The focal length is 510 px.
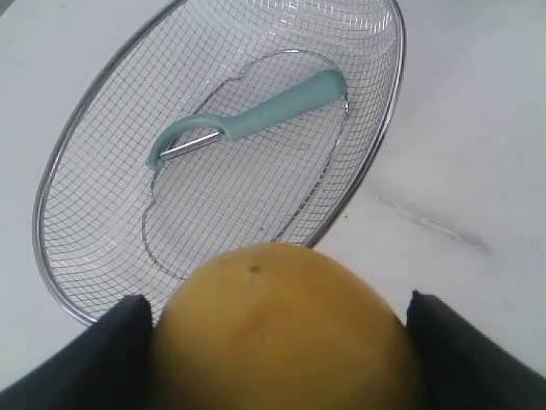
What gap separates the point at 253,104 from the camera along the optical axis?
1.377 feet

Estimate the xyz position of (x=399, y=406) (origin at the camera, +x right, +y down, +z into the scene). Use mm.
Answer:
(23, 37, 95)

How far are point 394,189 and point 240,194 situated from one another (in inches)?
4.50

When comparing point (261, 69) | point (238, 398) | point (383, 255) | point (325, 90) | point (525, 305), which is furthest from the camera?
point (261, 69)

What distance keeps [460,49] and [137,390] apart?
0.38 meters

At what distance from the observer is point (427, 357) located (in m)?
0.10

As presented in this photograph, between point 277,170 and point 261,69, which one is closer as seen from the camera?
point 277,170

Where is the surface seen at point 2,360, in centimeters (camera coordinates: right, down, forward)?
(-19.7, 11.4, 38.0)

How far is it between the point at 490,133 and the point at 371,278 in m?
0.14

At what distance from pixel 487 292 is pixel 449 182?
0.08 meters

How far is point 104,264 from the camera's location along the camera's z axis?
37.8cm

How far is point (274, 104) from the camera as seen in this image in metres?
0.39

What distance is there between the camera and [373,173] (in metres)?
0.37

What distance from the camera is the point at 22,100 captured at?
49.9 cm

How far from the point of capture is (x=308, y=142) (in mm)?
392

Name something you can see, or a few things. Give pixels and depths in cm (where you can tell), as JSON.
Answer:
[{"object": "yellow lemon", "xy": [280, 358], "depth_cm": 9.2}, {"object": "wire mesh basket", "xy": [77, 156]}, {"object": "teal peeler", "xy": [254, 120], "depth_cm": 39.9}]

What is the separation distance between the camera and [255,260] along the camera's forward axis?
106 millimetres

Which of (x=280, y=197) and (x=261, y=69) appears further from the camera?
(x=261, y=69)
